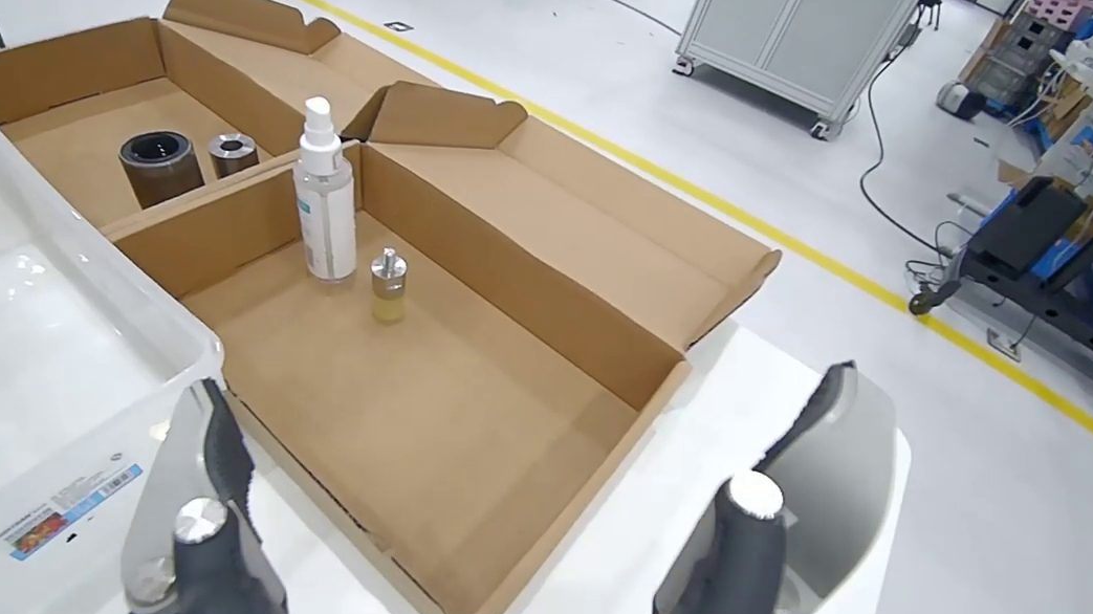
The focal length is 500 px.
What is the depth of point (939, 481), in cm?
122.2
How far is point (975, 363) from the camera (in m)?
1.56
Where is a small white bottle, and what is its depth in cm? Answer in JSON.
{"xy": [323, 177], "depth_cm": 34.0}
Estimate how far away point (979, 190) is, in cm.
251.3
